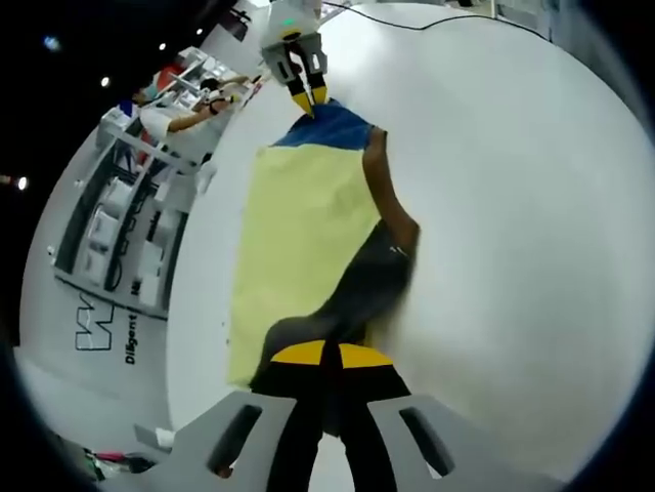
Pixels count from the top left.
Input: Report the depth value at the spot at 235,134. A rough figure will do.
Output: Looks like 74 cm.
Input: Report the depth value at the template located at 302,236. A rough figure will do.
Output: Looks like 21 cm.
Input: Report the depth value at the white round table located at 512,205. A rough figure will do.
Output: Looks like 10 cm.
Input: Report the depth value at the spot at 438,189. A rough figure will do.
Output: Looks like 14 cm.
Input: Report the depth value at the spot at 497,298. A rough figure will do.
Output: Looks like 10 cm.
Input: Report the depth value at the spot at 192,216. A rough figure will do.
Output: Looks like 73 cm.
